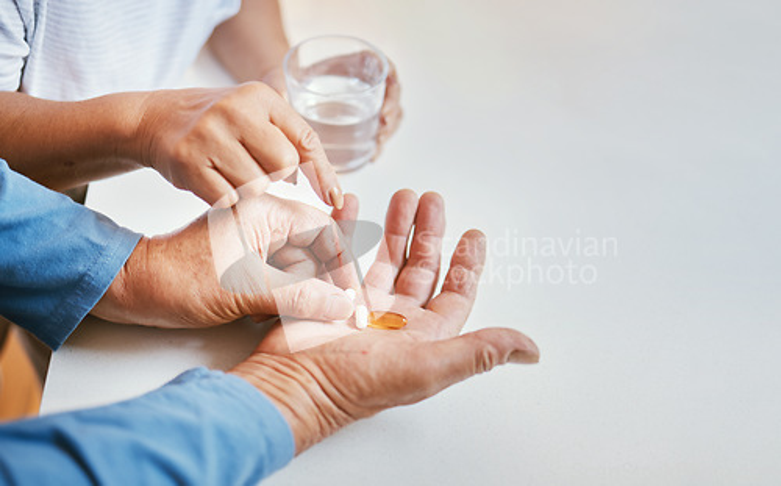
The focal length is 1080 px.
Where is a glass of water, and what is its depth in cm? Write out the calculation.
Pixel: (339, 94)
Endpoints: (322, 36), (360, 166)
Size in the image = √((360 − 322)² + (166 − 36)²) = 135 px
True size ≈ 10.0 cm
Depth = focal length × true size / size in the image = 1080 × 10.0 / 135 = 80.0 cm
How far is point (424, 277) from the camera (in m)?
0.70
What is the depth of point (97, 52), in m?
0.78
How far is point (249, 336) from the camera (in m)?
0.67
